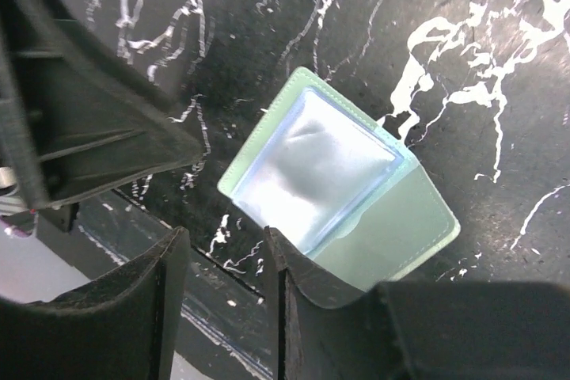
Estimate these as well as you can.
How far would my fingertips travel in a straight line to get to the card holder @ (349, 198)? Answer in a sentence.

The gap from the gripper tips to the card holder @ (349, 198) is around 3.9 in.

